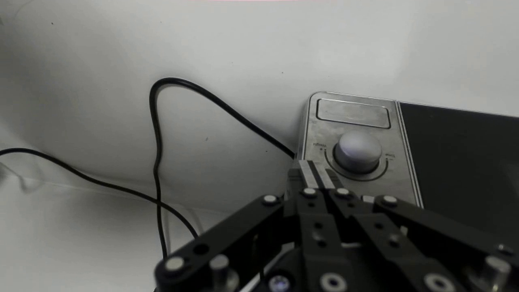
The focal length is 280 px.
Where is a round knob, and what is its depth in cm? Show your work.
Location: (357, 151)
Endpoints: (350, 171), (364, 132)
Size in the image = √((364 − 350)² + (171 − 132)²) = 41 px
Physical size ≈ 3.1 cm
Depth = focal length × physical size / size in the image = 280 × 3.1 / 41 = 21.2 cm
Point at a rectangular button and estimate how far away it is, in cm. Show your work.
Location: (335, 110)
Endpoints: (317, 108), (388, 118)
Size in the image = √((388 − 317)² + (118 − 108)²) = 72 px
Physical size ≈ 5.9 cm
Depth = focal length × physical size / size in the image = 280 × 5.9 / 72 = 22.9 cm
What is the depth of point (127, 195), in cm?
53.2
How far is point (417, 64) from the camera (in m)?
0.236
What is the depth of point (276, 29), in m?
0.237
